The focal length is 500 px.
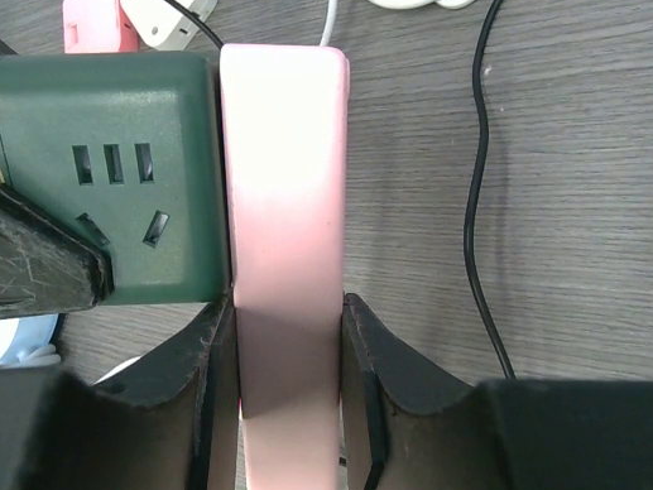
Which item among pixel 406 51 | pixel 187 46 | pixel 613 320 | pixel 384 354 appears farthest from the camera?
pixel 187 46

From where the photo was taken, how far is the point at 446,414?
0.160 ft

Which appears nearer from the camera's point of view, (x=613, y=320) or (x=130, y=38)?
(x=613, y=320)

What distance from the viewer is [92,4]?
1.069 ft

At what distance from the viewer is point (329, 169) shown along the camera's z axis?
0.362 feet

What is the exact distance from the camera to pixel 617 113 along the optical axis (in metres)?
0.19

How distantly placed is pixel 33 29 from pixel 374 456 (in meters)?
0.45

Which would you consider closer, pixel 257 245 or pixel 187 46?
pixel 257 245

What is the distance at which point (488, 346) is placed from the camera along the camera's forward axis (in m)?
0.21

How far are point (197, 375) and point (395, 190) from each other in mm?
167

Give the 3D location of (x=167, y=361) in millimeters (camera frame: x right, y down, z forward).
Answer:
(-29, 21, 87)

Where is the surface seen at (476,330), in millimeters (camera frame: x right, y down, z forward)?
(63, 36, 212)

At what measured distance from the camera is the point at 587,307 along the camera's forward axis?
0.19 m

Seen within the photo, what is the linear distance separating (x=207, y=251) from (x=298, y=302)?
25 millimetres

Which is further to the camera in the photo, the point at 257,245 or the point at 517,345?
the point at 517,345

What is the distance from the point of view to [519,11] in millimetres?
209

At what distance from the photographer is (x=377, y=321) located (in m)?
0.12

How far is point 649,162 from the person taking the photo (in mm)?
185

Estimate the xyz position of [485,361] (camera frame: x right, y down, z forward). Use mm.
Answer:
(67, 49, 210)

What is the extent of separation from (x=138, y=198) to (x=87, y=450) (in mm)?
66

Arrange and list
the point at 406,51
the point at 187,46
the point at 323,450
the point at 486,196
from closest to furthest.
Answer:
the point at 323,450 → the point at 486,196 → the point at 406,51 → the point at 187,46

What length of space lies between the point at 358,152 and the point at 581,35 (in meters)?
0.10

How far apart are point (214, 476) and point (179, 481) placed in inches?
1.08
